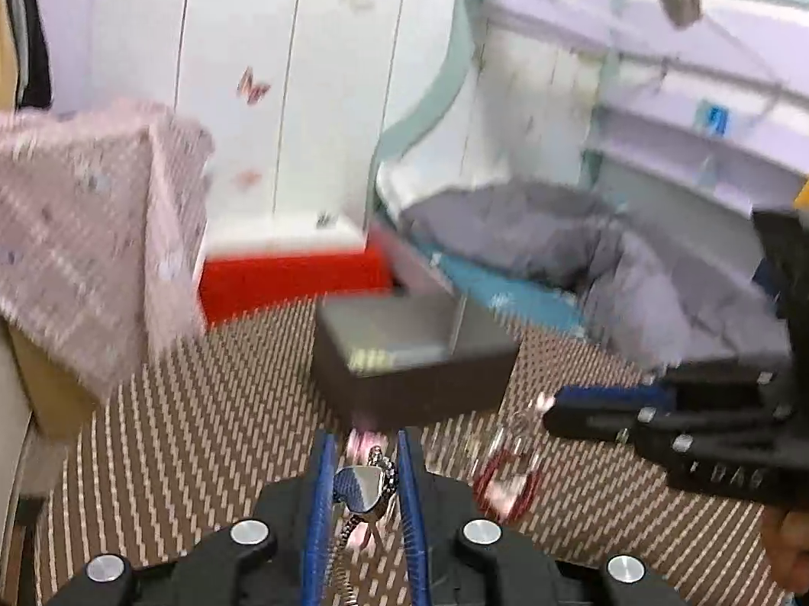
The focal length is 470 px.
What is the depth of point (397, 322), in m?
0.364
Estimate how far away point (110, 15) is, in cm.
115.4
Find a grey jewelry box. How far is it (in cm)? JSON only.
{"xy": [394, 362], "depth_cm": 31.5}
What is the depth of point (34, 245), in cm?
84.3
